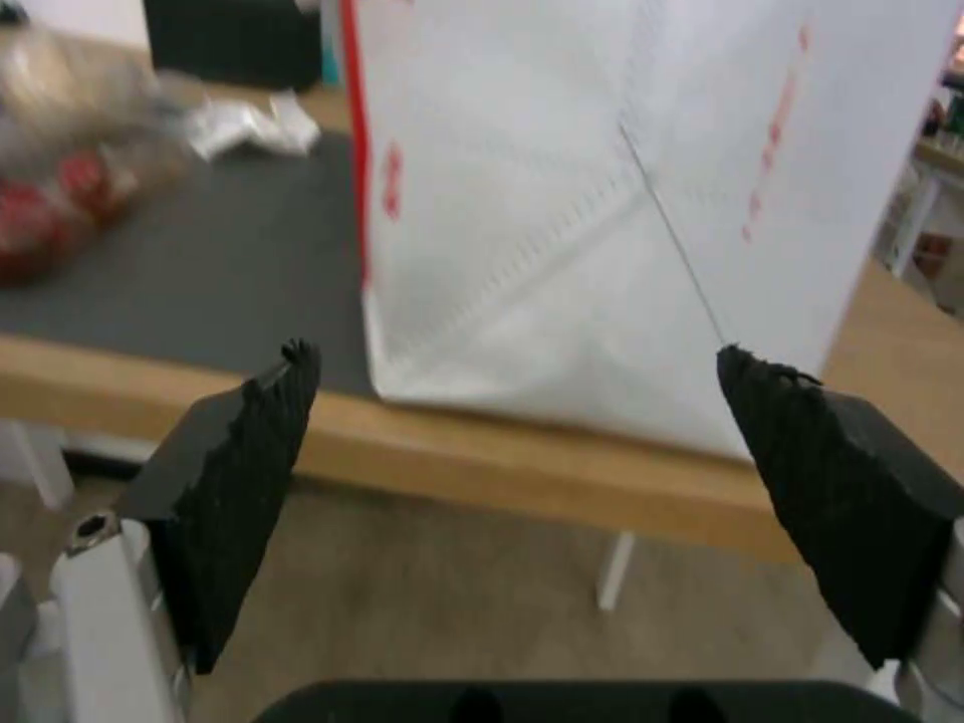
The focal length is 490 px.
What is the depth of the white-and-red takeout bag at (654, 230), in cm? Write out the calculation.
Physical size ≈ 21.4 cm
Edges: (368, 230), (875, 230)
Apparent size = 875 - 368 = 507 px
Depth = focal length * physical size / apparent size = 490 * 21.4 / 507 = 20.7 cm
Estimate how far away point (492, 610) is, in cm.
106.9
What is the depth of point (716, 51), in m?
0.18
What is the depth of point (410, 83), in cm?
19.5
